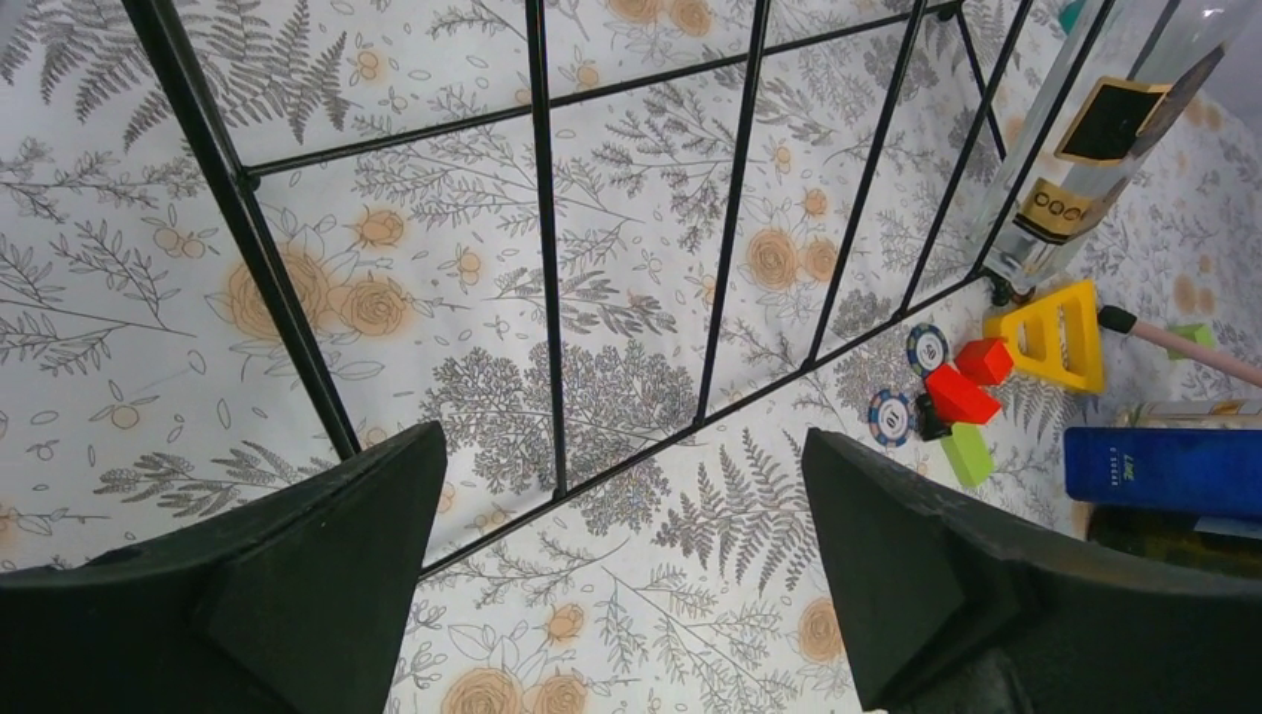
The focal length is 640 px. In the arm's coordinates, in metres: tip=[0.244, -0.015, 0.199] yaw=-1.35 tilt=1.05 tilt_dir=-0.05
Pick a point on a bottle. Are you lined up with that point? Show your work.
Bottle: at (1158, 48)
Going straight down, the gripper lands at: (467, 441)
Error right in the picture: about 0.327 m
Error up in the picture: about 0.211 m
Picture right, in the arm's axes = (cos(yaw), sin(yaw)) = (cos(-1.35), sin(-1.35)) = (0.219, -0.976)
Picture up, in the arm's axes = (-sin(yaw), cos(yaw)) = (0.976, 0.219)
Move = error right * picture right + error up * picture up = 0.327 * (0.219, -0.976) + 0.211 * (0.976, 0.219) = (0.278, -0.273) m
Target = tip + move = (0.244, -0.015) + (0.278, -0.273) = (0.522, -0.288) m
Distance to move = sqrt(0.278^2 + (-0.273)^2) = 0.390 m
Lined up (within 0.02 m)? 0.390 >= 0.02, so no
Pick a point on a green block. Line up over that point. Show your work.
Green block: at (966, 449)
Going straight down, the gripper lands at: (467, 441)
Error right in the picture: about 0.348 m
Error up in the picture: about -0.004 m
Picture right, in the arm's axes = (cos(yaw), sin(yaw)) = (cos(-1.35), sin(-1.35)) = (0.219, -0.976)
Picture up, in the arm's axes = (-sin(yaw), cos(yaw)) = (0.976, 0.219)
Move = error right * picture right + error up * picture up = 0.348 * (0.219, -0.976) + (-0.004) * (0.976, 0.219) = (0.072, -0.341) m
Target = tip + move = (0.244, -0.015) + (0.072, -0.341) = (0.316, -0.356) m
Distance to move = sqrt(0.072^2 + (-0.341)^2) = 0.349 m
Lined up before the move (within 0.02 m)? 0.349 >= 0.02, so no
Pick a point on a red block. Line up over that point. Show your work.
Red block: at (966, 405)
Going straight down, the gripper lands at: (467, 441)
Error right in the picture: about 0.335 m
Error up in the picture: about 0.026 m
Picture right, in the arm's axes = (cos(yaw), sin(yaw)) = (cos(-1.35), sin(-1.35)) = (0.219, -0.976)
Picture up, in the arm's axes = (-sin(yaw), cos(yaw)) = (0.976, 0.219)
Move = error right * picture right + error up * picture up = 0.335 * (0.219, -0.976) + 0.026 * (0.976, 0.219) = (0.099, -0.321) m
Target = tip + move = (0.244, -0.015) + (0.099, -0.321) = (0.343, -0.336) m
Distance to move = sqrt(0.099^2 + (-0.321)^2) = 0.336 m
Lined up before the move (within 0.02 m)? 0.336 >= 0.02, so no
